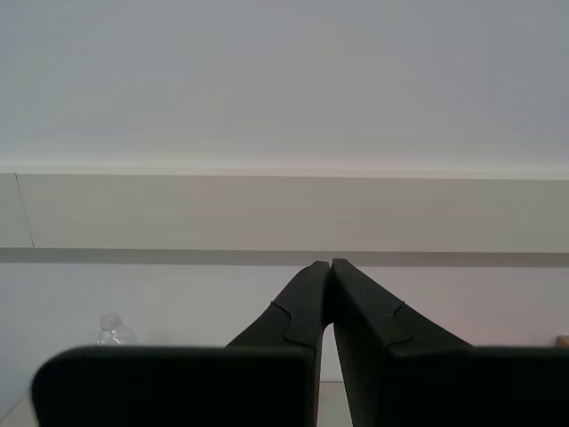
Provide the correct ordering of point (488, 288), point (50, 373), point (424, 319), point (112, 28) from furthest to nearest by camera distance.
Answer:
point (488, 288) > point (112, 28) > point (424, 319) > point (50, 373)

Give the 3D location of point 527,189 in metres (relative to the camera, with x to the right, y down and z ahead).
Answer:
(0.336, -0.040, 0.492)

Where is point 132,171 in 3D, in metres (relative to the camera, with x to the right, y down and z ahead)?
(-0.227, -0.065, 0.493)

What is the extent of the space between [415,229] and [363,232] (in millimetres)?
77

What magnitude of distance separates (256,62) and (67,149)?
11.58 inches

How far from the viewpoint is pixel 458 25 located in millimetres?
444

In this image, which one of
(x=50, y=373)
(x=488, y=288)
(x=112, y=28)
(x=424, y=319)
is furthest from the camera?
(x=488, y=288)

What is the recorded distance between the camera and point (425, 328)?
63mm

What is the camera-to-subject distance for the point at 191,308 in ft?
1.957

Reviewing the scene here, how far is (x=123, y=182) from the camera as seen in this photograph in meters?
0.489

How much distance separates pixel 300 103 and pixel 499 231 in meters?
0.348

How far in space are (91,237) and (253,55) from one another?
353 mm

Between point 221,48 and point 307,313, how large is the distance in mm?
459

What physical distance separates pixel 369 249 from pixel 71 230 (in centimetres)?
44.6

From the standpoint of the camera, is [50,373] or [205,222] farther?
[205,222]

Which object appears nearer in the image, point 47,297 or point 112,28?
point 112,28

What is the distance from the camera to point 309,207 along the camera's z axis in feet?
1.670

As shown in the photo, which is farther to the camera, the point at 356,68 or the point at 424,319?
the point at 356,68

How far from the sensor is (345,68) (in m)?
0.460

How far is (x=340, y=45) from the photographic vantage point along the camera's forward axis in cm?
45.1

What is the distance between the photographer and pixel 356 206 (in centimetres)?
50.6

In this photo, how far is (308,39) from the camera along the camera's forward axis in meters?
0.448

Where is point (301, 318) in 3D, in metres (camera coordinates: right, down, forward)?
(0.002, 0.019, 0.066)
